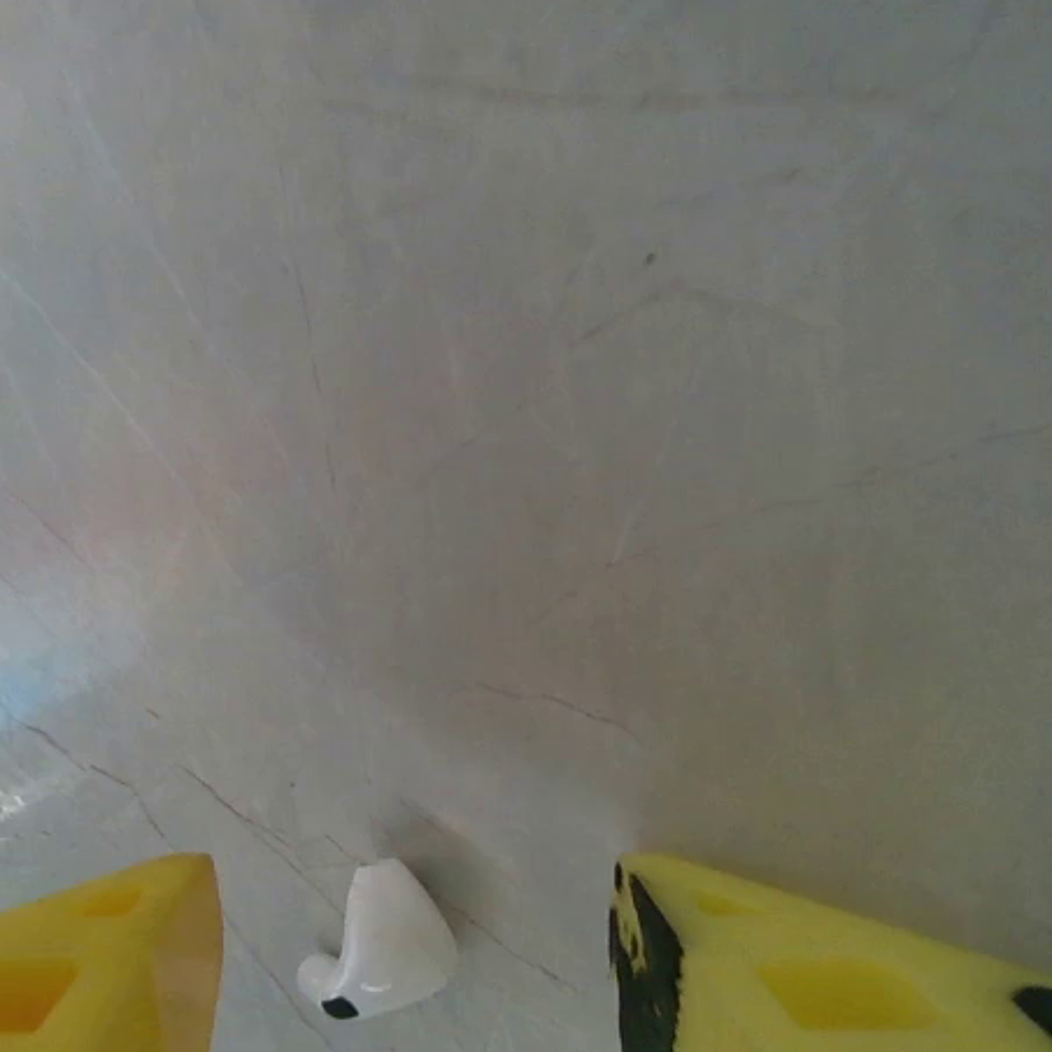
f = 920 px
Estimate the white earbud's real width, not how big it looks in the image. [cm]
1.4 cm or so.
